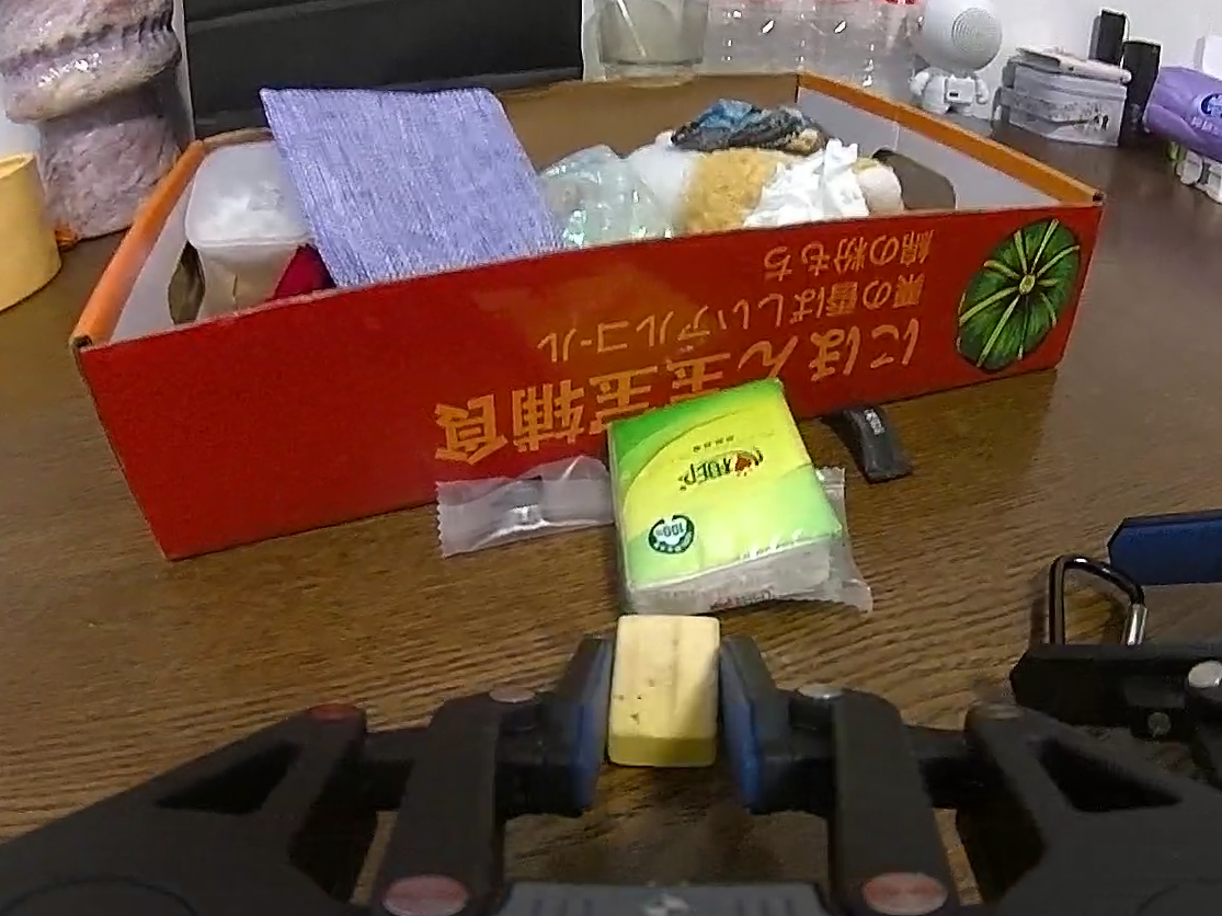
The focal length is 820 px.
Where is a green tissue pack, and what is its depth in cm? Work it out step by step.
Position in the image: (722, 501)
Edges: (615, 515), (829, 492)
Size in pixels = √((829 − 615)² + (515 − 492)²) = 215 px
Real size ≈ 5.2 cm
Depth = focal length × real size / size in pixels = 820 × 5.2 / 215 = 19.8 cm
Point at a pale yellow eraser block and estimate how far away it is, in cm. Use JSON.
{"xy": [662, 688], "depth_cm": 15.0}
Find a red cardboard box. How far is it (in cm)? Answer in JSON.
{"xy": [561, 379], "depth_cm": 21.9}
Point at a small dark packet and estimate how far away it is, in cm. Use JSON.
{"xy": [876, 442], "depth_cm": 24.8}
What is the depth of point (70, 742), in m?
0.153
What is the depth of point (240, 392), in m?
0.183
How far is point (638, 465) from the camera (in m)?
0.212
